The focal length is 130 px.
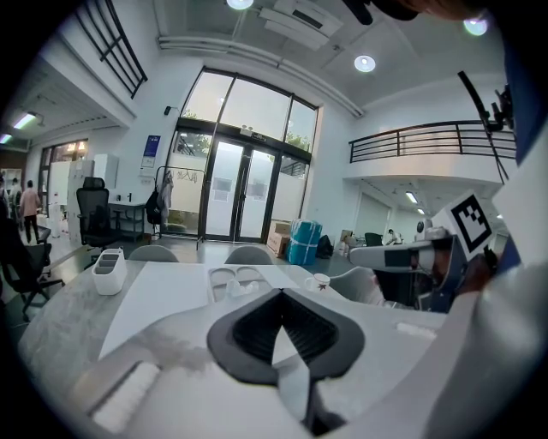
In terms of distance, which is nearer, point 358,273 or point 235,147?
point 358,273

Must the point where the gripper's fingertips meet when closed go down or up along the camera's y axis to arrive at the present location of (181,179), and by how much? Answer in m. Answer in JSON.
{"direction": "up", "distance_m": 0.933}

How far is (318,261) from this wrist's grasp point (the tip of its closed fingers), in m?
2.914

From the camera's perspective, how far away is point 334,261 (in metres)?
3.000

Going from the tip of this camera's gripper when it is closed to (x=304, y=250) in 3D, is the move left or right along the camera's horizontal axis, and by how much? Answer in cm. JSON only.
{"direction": "right", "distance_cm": 49.9}

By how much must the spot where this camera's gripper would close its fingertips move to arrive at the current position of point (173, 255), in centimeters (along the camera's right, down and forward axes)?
(-53.2, 11.1, 42.9)

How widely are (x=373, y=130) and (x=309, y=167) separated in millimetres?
2097

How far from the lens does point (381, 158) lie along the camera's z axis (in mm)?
2300

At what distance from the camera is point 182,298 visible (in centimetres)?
34.1

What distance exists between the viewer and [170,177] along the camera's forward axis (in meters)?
1.954

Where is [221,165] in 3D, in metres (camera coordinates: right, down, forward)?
(-1.191, -1.248, 2.492)

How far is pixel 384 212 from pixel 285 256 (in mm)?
4857

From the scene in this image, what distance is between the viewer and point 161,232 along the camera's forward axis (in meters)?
2.214

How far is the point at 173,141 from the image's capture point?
1993mm

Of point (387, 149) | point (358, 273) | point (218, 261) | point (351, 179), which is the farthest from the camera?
point (351, 179)

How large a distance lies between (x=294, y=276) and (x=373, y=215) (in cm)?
504.8

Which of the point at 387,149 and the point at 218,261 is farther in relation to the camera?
the point at 387,149

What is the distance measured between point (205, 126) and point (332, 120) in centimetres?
324.7

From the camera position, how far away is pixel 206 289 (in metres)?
0.427

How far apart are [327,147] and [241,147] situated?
218.2cm

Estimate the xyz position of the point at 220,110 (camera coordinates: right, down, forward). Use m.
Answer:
(-1.251, -2.505, 2.171)

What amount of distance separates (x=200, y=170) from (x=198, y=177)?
6.82 inches

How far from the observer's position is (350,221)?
378.4 cm

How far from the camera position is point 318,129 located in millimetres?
2904

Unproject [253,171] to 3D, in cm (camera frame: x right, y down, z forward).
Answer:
(-54.4, -116.4, 277.0)

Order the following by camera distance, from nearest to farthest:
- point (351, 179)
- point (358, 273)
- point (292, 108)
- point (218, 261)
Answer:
point (358, 273) → point (218, 261) → point (292, 108) → point (351, 179)

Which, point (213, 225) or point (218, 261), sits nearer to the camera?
point (218, 261)
